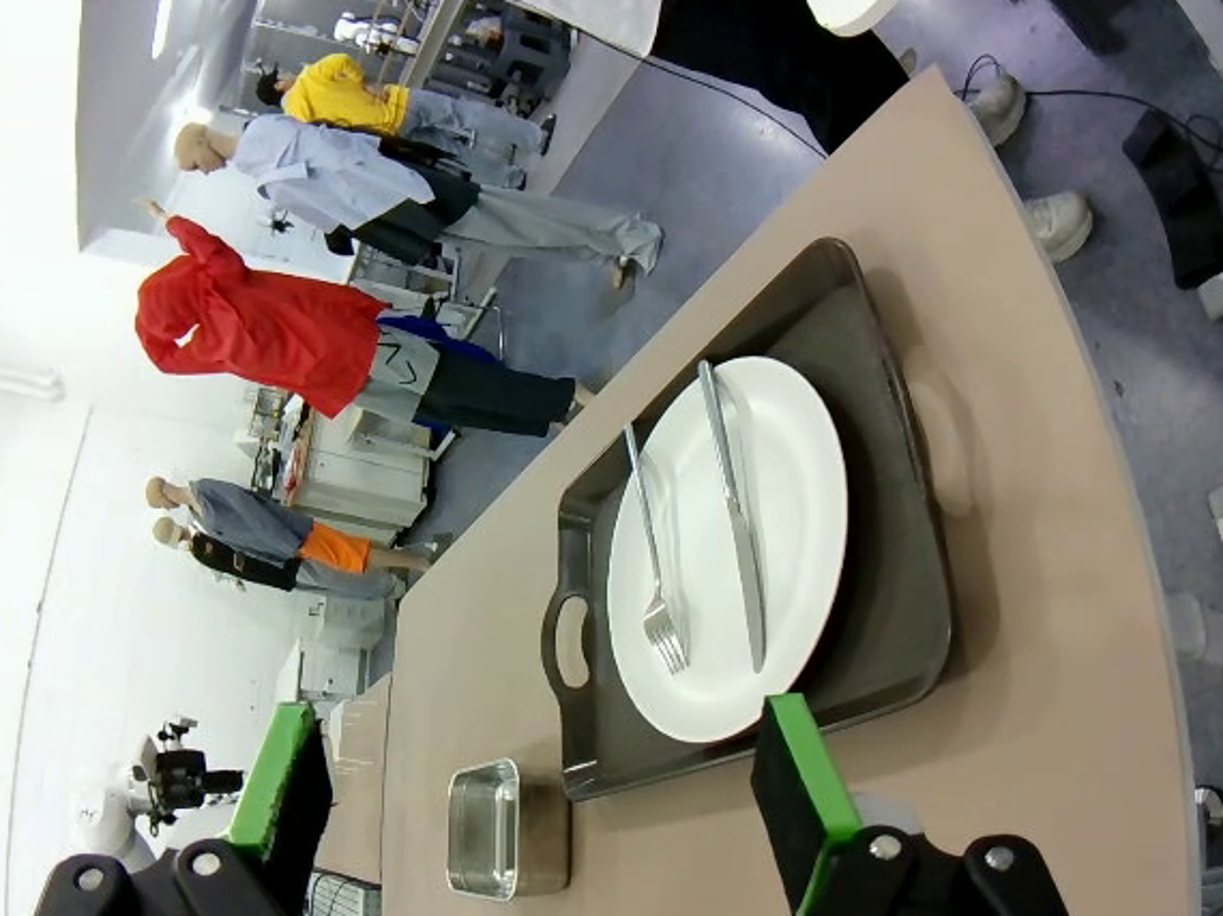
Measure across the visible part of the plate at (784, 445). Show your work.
Real size ≈ 25.4 cm
Opposite edges: (685, 741), (769, 359)
Size in the image = sqrt((769 - 685)^2 + (741 - 359)^2) = 391 px
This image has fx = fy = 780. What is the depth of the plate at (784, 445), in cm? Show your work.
Distance from the camera = focal length * real size / size in the image = 780 * 25.4 / 391 = 50.7 cm
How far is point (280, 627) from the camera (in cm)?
529.1
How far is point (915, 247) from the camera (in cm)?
40.9
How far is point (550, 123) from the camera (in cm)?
399.9
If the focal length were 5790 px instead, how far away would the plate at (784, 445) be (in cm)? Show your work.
Distance from the camera = focal length * real size / size in the image = 5790 * 25.4 / 391 = 376.1 cm
